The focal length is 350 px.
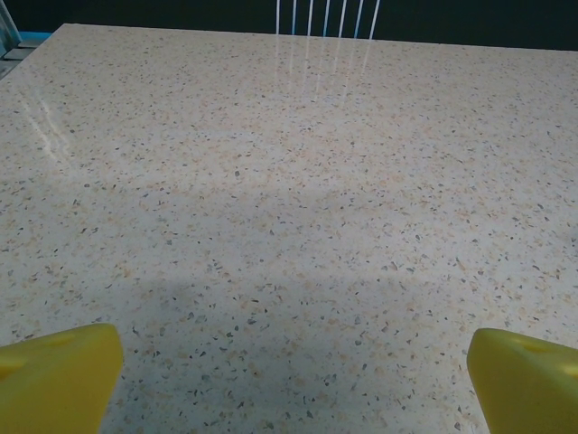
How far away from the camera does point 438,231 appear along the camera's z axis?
221 millimetres

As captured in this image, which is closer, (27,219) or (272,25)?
(27,219)

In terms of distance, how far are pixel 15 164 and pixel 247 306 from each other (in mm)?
197

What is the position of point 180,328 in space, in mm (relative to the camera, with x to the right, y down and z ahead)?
(-53, 55, 171)

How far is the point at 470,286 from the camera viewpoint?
0.641 ft

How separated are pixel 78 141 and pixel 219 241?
0.147m

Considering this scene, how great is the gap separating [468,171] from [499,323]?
0.123 metres

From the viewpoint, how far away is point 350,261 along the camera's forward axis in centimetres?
20.2

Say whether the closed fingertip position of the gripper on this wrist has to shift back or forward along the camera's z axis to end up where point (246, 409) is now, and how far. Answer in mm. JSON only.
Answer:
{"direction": "forward", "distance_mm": 56}

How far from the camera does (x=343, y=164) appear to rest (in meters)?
0.260

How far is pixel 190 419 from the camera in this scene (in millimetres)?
145

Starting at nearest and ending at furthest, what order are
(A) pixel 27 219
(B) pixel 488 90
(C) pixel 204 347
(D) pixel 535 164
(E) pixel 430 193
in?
(C) pixel 204 347 < (A) pixel 27 219 < (E) pixel 430 193 < (D) pixel 535 164 < (B) pixel 488 90

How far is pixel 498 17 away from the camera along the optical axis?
398 mm

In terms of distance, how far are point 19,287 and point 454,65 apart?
1.404ft

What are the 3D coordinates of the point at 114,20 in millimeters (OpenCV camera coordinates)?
(-202, -227, 403)

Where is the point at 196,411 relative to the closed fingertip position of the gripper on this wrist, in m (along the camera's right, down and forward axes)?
(-0.040, 0.048, 0.054)

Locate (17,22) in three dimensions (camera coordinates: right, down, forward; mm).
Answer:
(-313, -224, 403)

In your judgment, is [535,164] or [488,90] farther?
[488,90]

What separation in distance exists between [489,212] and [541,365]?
0.188 meters

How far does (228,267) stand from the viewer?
0.196 metres

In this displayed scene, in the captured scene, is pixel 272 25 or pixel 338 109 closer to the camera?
pixel 338 109

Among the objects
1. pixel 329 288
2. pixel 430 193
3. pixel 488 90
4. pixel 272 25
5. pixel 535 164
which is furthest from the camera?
pixel 272 25

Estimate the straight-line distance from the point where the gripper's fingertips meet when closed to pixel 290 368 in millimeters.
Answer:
77

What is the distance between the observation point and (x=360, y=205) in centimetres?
23.2

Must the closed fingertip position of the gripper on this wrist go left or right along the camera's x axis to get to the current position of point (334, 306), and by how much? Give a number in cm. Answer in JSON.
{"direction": "right", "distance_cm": 2.2}

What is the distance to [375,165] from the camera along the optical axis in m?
0.261

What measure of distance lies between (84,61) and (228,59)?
0.141 meters
